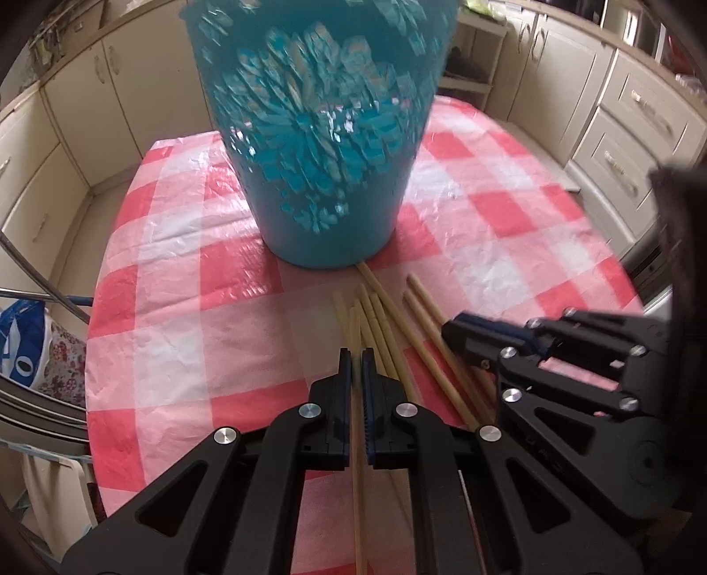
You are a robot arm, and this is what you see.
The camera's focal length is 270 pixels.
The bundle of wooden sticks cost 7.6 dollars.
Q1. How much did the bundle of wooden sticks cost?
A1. The bundle of wooden sticks cost 7.6 dollars.

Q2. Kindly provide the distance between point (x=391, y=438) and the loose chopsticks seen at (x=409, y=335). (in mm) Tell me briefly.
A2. Around 92 mm, point to point.

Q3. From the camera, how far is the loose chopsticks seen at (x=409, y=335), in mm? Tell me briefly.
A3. Roughly 155 mm.

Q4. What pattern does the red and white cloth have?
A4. Checkered

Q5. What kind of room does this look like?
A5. A kitchen with pale cabinets

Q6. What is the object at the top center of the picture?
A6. It is a teal container with a raised flower design.

